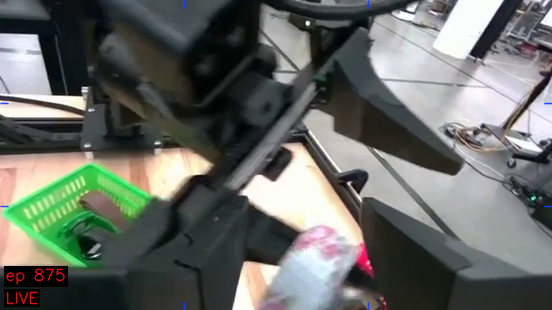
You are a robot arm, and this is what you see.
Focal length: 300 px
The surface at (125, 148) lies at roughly fifty-one centimetres from the camera.
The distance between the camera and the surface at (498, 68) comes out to five hundred thirty-seven centimetres.
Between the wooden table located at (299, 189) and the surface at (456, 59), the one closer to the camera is the wooden table located at (299, 189).
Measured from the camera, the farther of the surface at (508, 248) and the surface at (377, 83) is the surface at (508, 248).
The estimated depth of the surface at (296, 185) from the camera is fifty-six centimetres.
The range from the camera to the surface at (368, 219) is ten centimetres.
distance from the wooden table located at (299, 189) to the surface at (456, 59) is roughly six hundred sixteen centimetres
